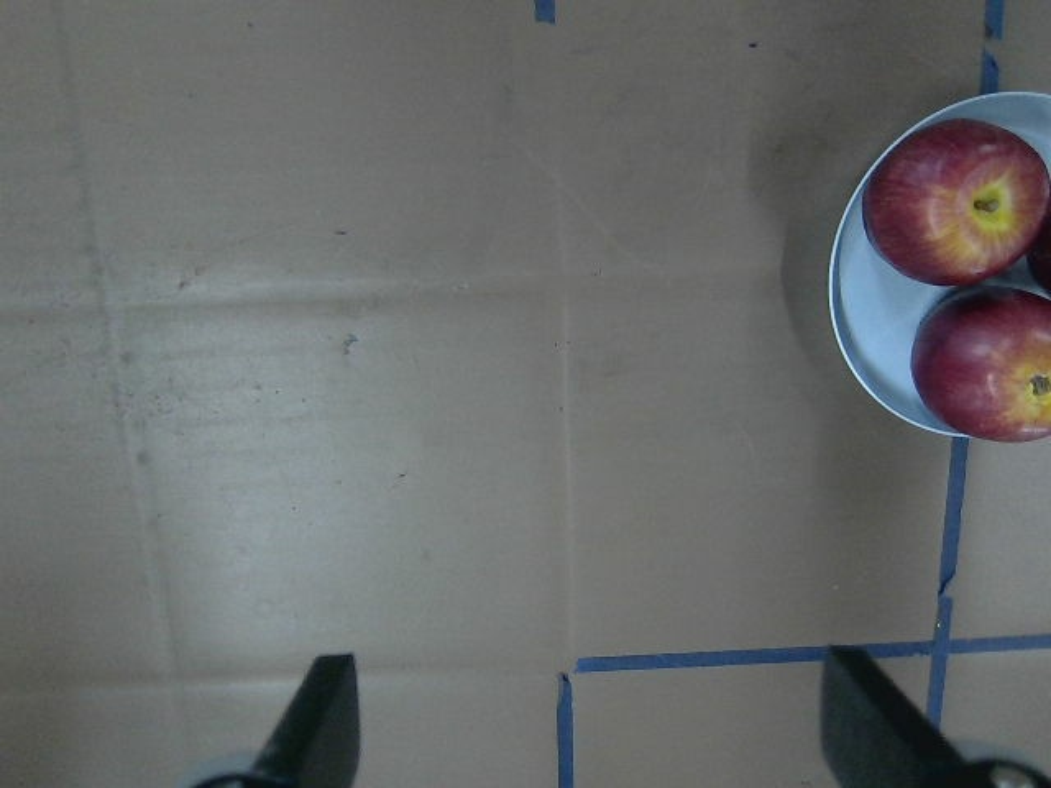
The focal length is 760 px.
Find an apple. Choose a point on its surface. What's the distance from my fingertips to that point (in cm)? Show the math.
Where the fingertips would meet: at (585, 671), depth ~ 16.0 cm
Apple: at (954, 204), depth ~ 34.5 cm
Ahead = object depth - fingertip depth = 34.5 - 16.0 = 18.5 cm
Right of the fingertips ~ 18.2 cm
Down from the fingertips ~ -14.5 cm
Distance = sqrt(ahead**2 + right**2 + down**2) = sqrt(18.5**2 + 18.2**2 + (-14.5)**2) = 29.7 cm
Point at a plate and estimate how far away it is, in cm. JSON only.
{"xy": [877, 304], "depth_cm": 41.8}
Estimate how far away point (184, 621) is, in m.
0.457
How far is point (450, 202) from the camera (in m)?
0.408
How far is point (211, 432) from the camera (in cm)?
43.2
